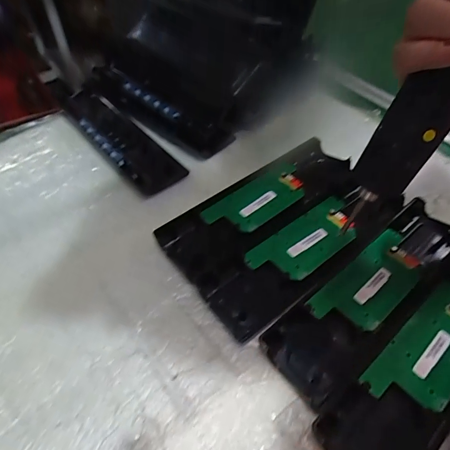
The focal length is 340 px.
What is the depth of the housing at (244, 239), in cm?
37.3
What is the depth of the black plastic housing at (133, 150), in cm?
44.9
